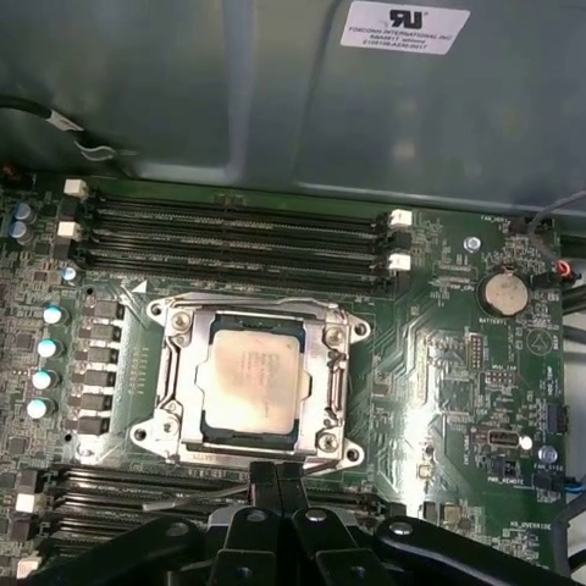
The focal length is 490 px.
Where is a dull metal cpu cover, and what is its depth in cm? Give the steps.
Position in the image: (336, 372)
Opposite edges: (156, 376), (347, 387)
Span in pixels = sqrt((347 - 156)**2 + (387 - 376)**2) = 191 px
Actual span ~ 8.4 cm
Depth = focal length * actual span / span in pixels = 490 * 8.4 / 191 = 21.5 cm
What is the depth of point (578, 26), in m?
0.117
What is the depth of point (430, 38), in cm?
13.0
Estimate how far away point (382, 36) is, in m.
0.131
